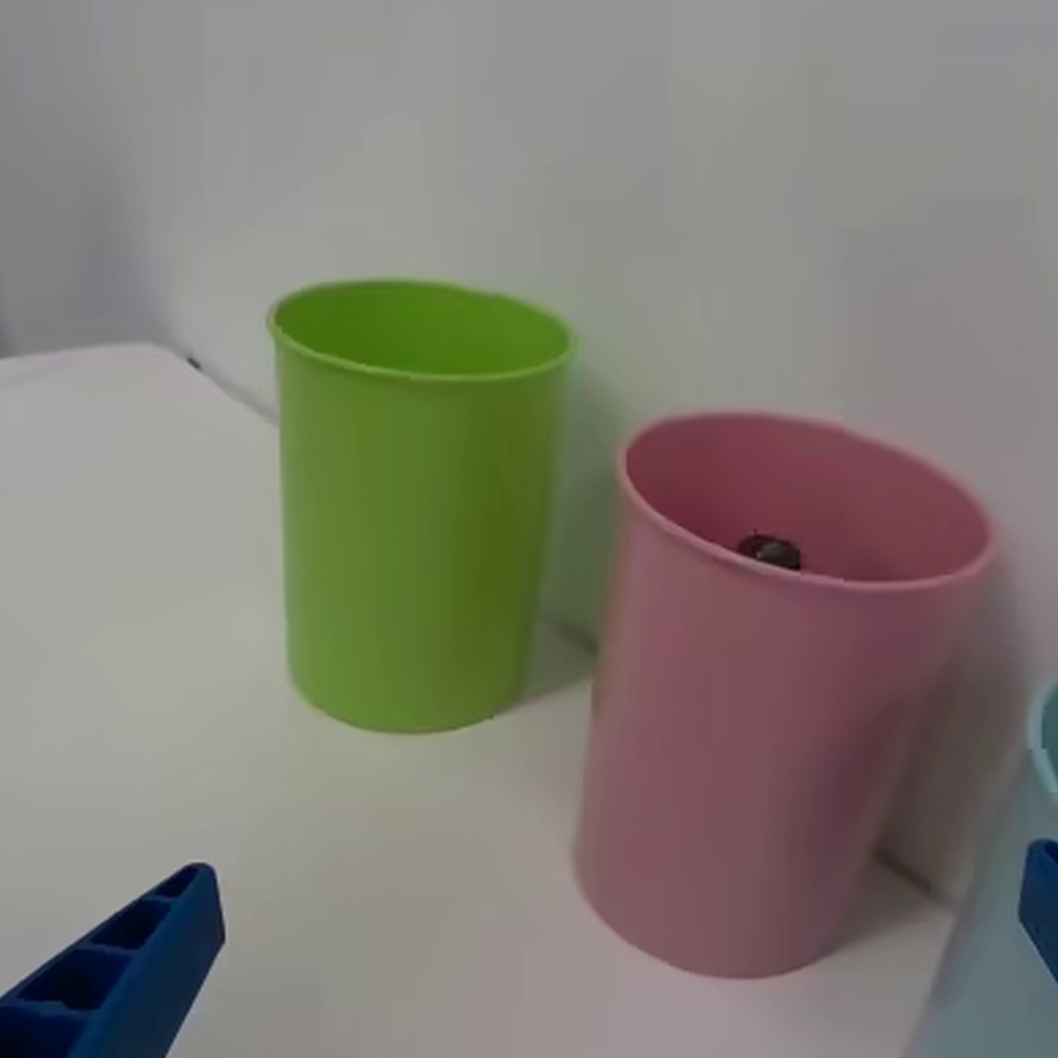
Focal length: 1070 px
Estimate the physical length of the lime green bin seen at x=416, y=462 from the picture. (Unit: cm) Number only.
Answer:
26.4
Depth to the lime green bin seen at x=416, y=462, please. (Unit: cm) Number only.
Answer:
52.6
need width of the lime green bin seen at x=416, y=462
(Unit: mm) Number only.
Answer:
144
